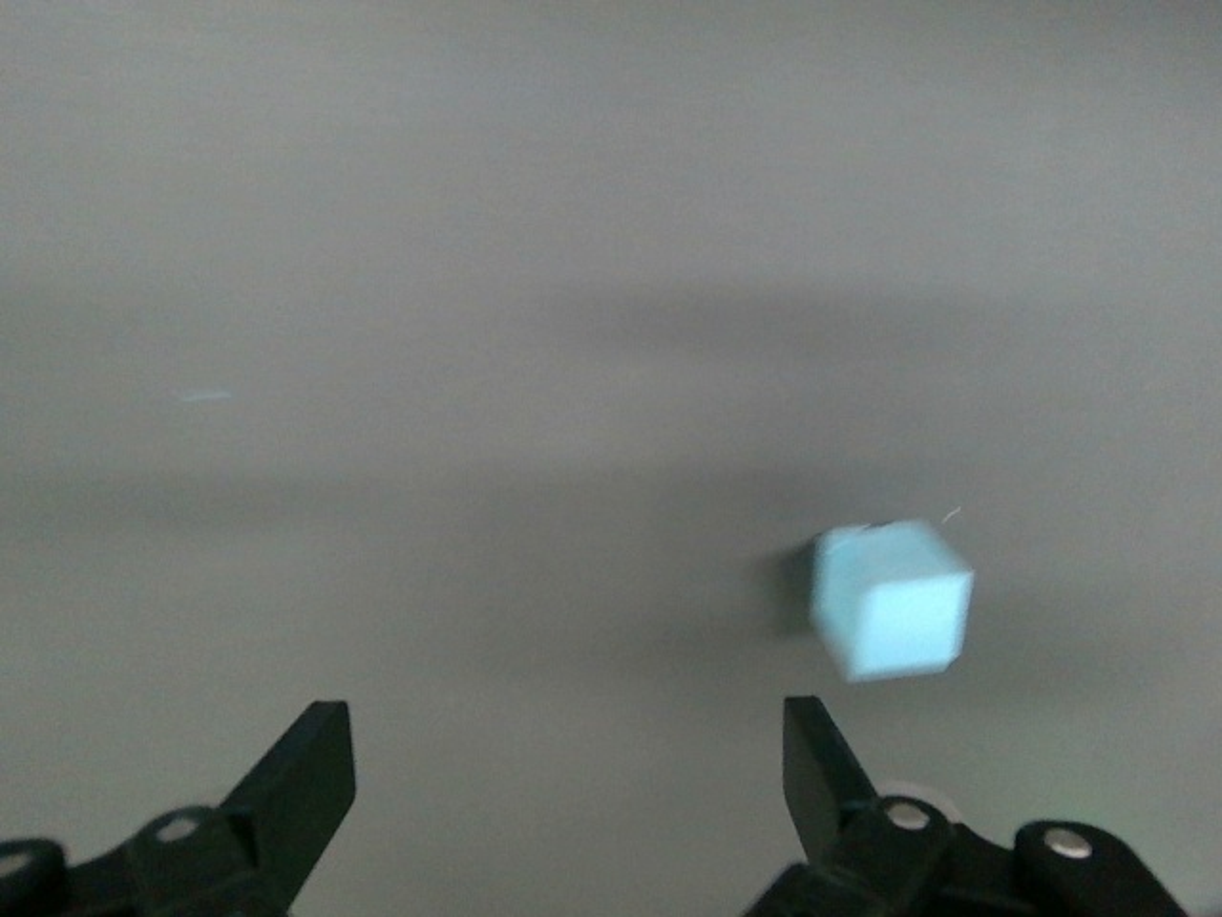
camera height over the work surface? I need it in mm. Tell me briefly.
The lens's height over the work surface is 370 mm.
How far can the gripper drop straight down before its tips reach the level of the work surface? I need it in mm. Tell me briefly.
The fingertips are 243 mm off the work surface.
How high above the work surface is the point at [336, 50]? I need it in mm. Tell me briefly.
The point at [336, 50] is 0 mm above the work surface.
